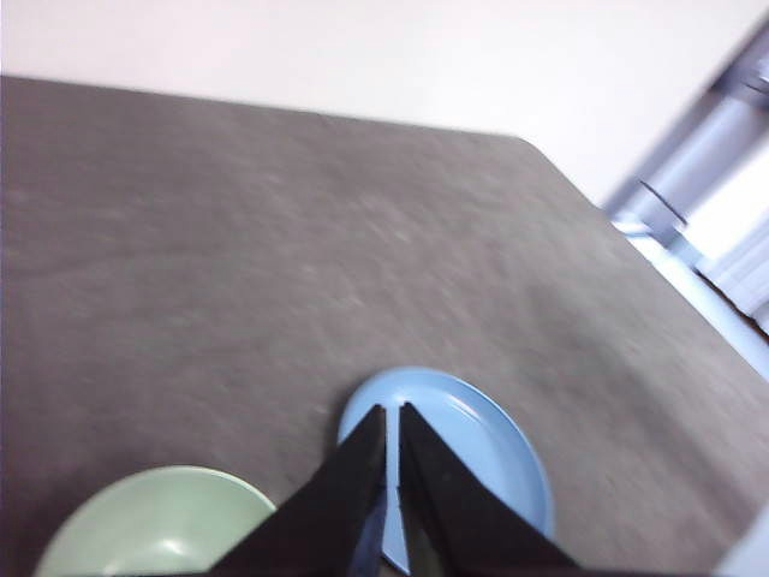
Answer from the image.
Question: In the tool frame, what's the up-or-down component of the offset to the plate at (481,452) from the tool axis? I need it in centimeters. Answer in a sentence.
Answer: The up/down move of the end effector in its own frame that lines it up with the plate at (481,452) is 25.7 cm down.

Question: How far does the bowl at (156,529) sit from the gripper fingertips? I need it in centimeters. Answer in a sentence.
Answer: The straight-line distance between the gripper tips and the bowl at (156,529) is 29.7 cm.

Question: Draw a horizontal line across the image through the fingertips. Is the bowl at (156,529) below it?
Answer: Yes.

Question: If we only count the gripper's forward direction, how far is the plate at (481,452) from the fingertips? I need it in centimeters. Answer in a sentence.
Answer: The axial distance from the jaws to the plate at (481,452) is 32.8 cm.

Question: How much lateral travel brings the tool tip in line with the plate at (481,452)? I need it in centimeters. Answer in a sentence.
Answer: Measured sideways from the fingers, the position of the plate at (481,452) is 8.2 cm right.

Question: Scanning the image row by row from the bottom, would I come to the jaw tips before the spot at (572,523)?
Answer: No.

